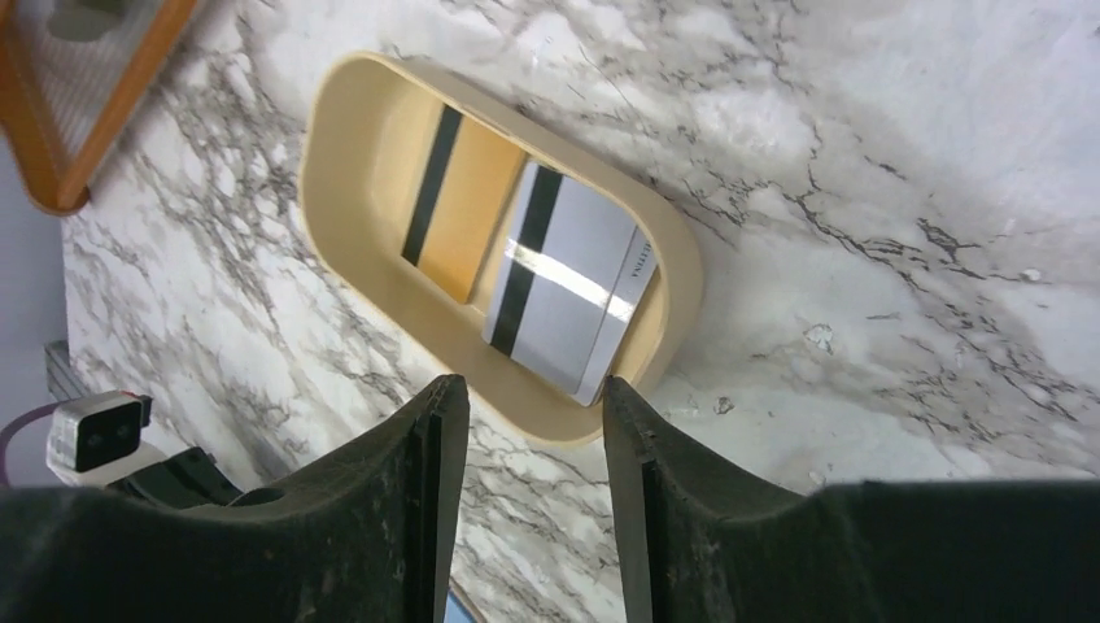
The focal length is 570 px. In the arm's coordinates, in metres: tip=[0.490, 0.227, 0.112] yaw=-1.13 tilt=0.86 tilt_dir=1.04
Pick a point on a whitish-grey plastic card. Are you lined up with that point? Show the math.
Whitish-grey plastic card: at (577, 292)
Going straight down, the gripper lands at: (662, 326)
Error right in the image: about -0.035 m
Error up in the image: about 0.012 m
Image right, in the arm's axes = (cos(yaw), sin(yaw)) = (cos(-1.13), sin(-1.13)) = (0.427, -0.904)
Image up, in the arm's axes = (-sin(yaw), cos(yaw)) = (0.904, 0.427)
Move = error right * image right + error up * image up = -0.035 * (0.427, -0.904) + 0.012 * (0.904, 0.427) = (-0.004, 0.037) m
Goal = tip + move = (0.490, 0.227) + (-0.004, 0.037) = (0.486, 0.264) m
Distance to move = sqrt((-0.004)^2 + 0.037^2) = 0.037 m
Lined up (within 0.02 m)? 0.037 >= 0.02, so no
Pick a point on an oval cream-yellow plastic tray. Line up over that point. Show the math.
Oval cream-yellow plastic tray: at (340, 156)
Going straight down, the gripper lands at: (662, 326)
Error right in the image: about -0.159 m
Error up in the image: about 0.072 m
Image right, in the arm's axes = (cos(yaw), sin(yaw)) = (cos(-1.13), sin(-1.13)) = (0.427, -0.904)
Image up, in the arm's axes = (-sin(yaw), cos(yaw)) = (0.904, 0.427)
Move = error right * image right + error up * image up = -0.159 * (0.427, -0.904) + 0.072 * (0.904, 0.427) = (-0.003, 0.174) m
Goal = tip + move = (0.490, 0.227) + (-0.003, 0.174) = (0.487, 0.401) m
Distance to move = sqrt((-0.003)^2 + 0.174^2) = 0.174 m
Lined up before the move (within 0.02 m)? 0.174 >= 0.02, so no
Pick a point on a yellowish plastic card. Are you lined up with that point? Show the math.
Yellowish plastic card: at (461, 214)
Going straight down, the gripper lands at: (662, 326)
Error right in the image: about -0.099 m
Error up in the image: about 0.042 m
Image right, in the arm's axes = (cos(yaw), sin(yaw)) = (cos(-1.13), sin(-1.13)) = (0.427, -0.904)
Image up, in the arm's axes = (-sin(yaw), cos(yaw)) = (0.904, 0.427)
Move = error right * image right + error up * image up = -0.099 * (0.427, -0.904) + 0.042 * (0.904, 0.427) = (-0.004, 0.107) m
Goal = tip + move = (0.490, 0.227) + (-0.004, 0.107) = (0.486, 0.334) m
Distance to move = sqrt((-0.004)^2 + 0.107^2) = 0.107 m
Lined up (within 0.02 m)? 0.107 >= 0.02, so no
